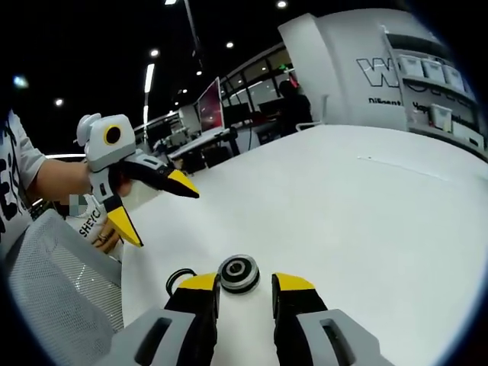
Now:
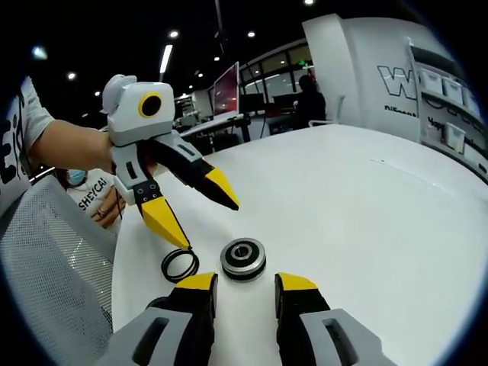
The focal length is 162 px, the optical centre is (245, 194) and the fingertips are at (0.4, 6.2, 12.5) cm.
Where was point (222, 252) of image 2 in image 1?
[218, 270]
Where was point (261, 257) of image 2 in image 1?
[254, 270]
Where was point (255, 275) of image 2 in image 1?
[250, 288]
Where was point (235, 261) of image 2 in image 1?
[230, 277]
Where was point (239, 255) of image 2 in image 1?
[234, 271]
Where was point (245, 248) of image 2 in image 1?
[238, 264]
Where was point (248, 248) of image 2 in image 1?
[242, 264]
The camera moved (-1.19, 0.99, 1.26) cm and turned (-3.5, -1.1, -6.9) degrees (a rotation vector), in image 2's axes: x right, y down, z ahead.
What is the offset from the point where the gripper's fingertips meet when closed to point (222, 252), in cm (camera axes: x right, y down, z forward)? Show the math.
In image 1: (218, 270)
Lens distortion: small
With the camera's turn undone = (218, 270) rotated by (3.5, 1.1, 6.9) degrees = (214, 255)
Shift in x = 214 - 222 = -8 px, too small to triangulate
Depth by eye ~ 14.6 cm
Right of the camera ~ -2.2 cm
Down from the camera ~ 5.5 cm
From the fingertips = (right, down, depth) - fingertips = (-2.2, 5.5, 14.6) - (0.4, 6.2, 12.5) = (-2.6, -0.7, 2.1) cm
Would closing now pinch that exact spot? no
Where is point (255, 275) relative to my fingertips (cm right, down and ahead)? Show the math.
In image 1: (250, 288)
Lens distortion: too large to triangulate
Depth by eye ~ 13.1 cm
Right of the camera ~ 0.9 cm
Down from the camera ~ 7.2 cm
From the fingertips = (right, down, depth) - fingertips = (0.9, 7.2, 13.1) - (0.4, 6.2, 12.5) = (0.5, 1.0, 0.6) cm
Would closing now pinch that exact spot? maybe
